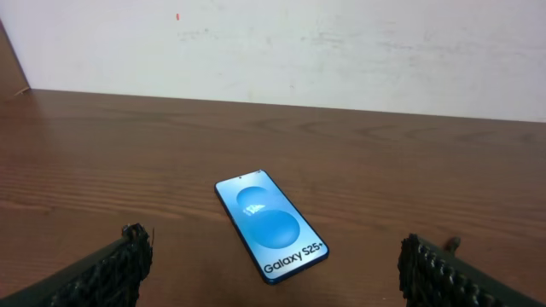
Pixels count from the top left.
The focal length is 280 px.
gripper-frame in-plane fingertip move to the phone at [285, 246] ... Right by 11 mm / down by 140 mm.
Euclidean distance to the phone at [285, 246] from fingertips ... 203 mm.
